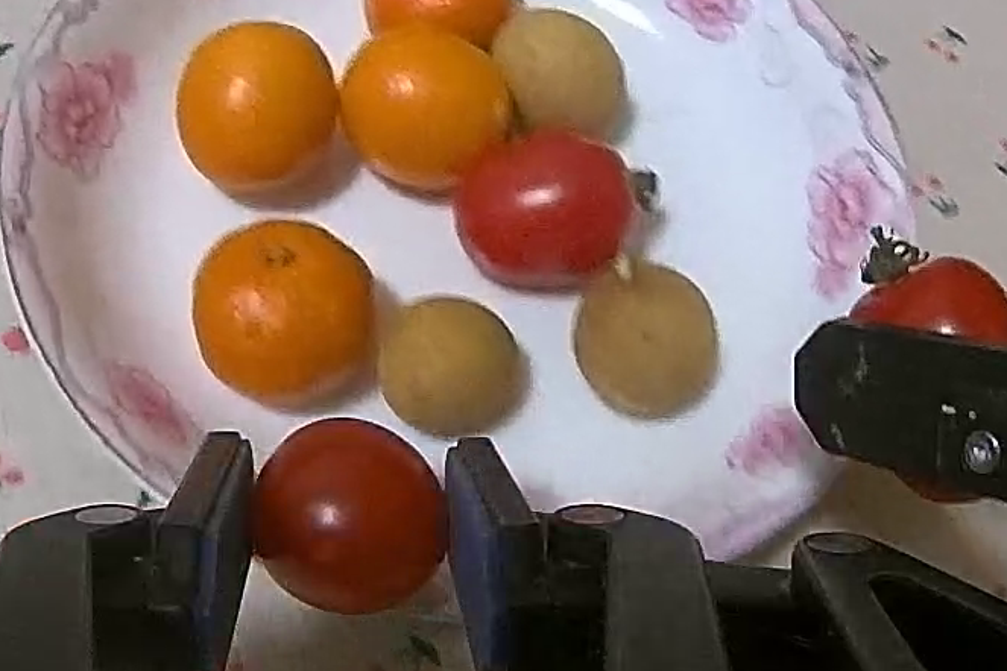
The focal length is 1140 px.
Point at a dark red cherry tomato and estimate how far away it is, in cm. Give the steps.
Location: (350, 516)
Edges: (348, 418), (348, 614)
Span in pixels = 614 - 418 = 196 px
True span: about 2.6 cm
Depth = focal length * true span / span in pixels = 1140 * 2.6 / 196 = 15.1 cm
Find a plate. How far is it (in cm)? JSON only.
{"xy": [770, 154], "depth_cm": 25.0}
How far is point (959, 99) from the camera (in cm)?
28.3
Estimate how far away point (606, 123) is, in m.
0.25
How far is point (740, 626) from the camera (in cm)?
9.4
